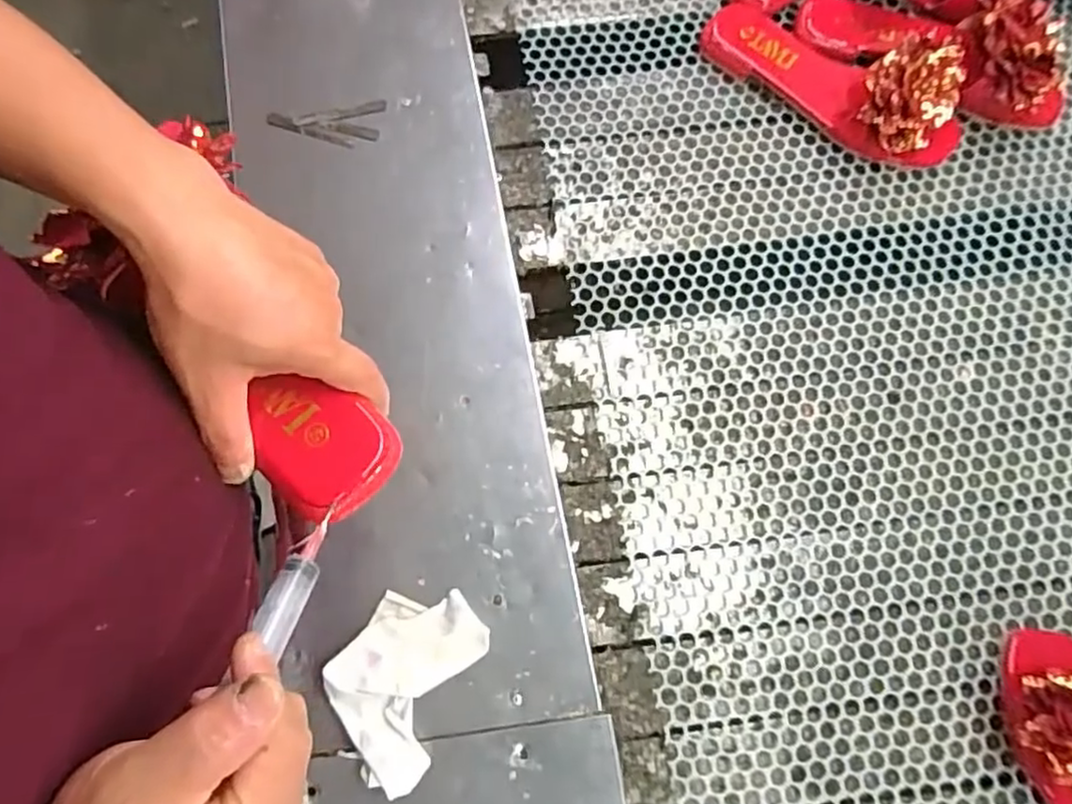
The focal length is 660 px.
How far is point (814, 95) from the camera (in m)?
0.58
